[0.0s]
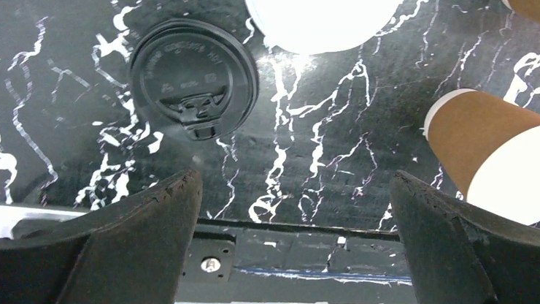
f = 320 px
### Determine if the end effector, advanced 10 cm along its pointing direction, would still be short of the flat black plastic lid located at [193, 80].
no

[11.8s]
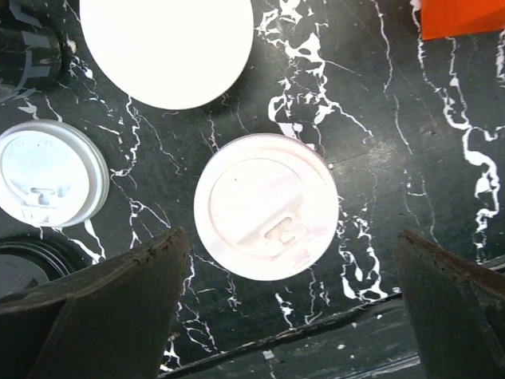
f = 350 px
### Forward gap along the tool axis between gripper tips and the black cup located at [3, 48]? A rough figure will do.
approx. 10 cm

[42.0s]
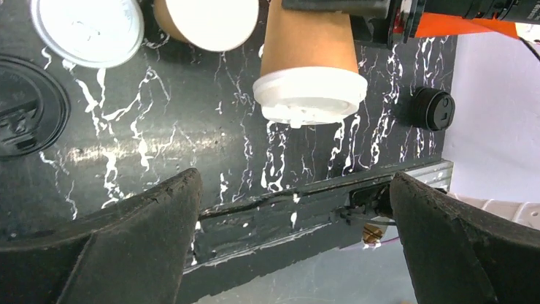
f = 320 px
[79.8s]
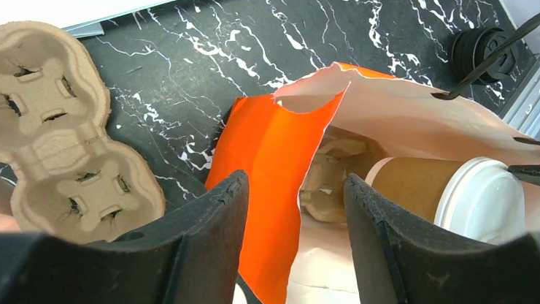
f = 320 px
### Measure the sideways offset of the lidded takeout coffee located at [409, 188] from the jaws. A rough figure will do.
right 8 cm

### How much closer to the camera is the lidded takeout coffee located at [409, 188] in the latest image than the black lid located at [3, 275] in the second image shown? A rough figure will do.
6 cm

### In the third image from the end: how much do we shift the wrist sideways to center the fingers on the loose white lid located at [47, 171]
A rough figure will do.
left 19 cm

